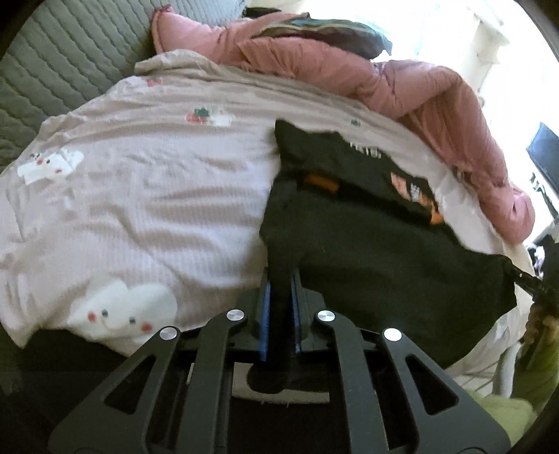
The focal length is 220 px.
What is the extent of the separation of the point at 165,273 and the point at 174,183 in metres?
0.120

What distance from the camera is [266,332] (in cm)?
7.4

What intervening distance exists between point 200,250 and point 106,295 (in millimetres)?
88

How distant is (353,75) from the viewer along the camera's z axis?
0.546 metres

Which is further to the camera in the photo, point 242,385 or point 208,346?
point 242,385

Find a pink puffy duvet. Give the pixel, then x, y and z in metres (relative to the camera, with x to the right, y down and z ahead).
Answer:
(401,87), at (0.420, -0.464, 0.540)

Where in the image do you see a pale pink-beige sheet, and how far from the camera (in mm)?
[146, 195], 200 mm

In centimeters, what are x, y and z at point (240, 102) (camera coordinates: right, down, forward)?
(-8.6, -26.9, 42.3)

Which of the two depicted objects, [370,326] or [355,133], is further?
[355,133]

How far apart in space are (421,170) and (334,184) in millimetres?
425

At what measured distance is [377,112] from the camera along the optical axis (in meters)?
0.606

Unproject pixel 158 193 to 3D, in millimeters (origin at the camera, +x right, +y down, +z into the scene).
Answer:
(-129, -31, 203)

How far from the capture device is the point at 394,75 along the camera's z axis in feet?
1.796

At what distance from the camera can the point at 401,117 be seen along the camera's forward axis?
671 mm

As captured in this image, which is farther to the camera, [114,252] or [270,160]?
[270,160]

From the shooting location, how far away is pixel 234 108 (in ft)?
1.292

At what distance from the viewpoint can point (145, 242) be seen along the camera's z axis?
157mm

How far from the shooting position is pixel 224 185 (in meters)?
0.233

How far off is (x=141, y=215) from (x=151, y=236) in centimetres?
2.7

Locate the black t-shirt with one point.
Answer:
(377,252)
